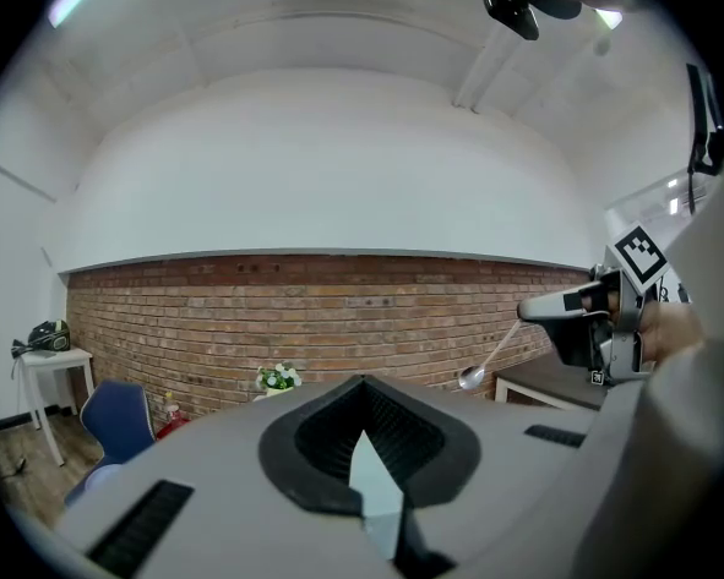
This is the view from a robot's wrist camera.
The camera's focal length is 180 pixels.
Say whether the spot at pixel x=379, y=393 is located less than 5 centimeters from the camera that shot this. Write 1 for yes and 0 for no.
0
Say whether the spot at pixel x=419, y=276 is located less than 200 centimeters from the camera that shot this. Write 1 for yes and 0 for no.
1
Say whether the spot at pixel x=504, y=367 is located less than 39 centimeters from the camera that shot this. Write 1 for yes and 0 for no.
0
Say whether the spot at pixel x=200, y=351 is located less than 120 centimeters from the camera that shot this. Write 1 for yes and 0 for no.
1
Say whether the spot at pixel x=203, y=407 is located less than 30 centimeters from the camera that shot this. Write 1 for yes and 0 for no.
0
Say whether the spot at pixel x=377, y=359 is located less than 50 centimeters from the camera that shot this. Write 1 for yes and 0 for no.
0
